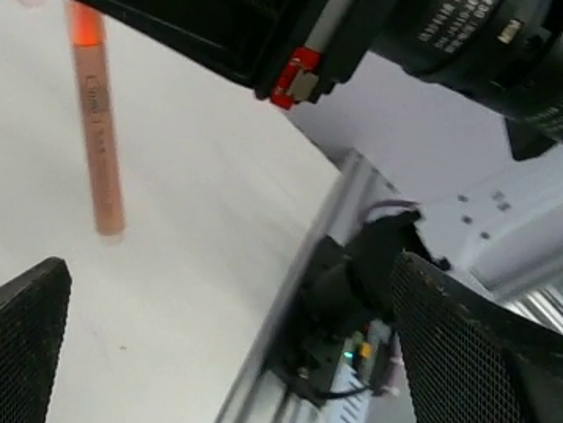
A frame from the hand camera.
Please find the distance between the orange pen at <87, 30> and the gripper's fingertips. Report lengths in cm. 10.1cm.
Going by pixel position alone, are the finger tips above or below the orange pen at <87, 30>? Below.
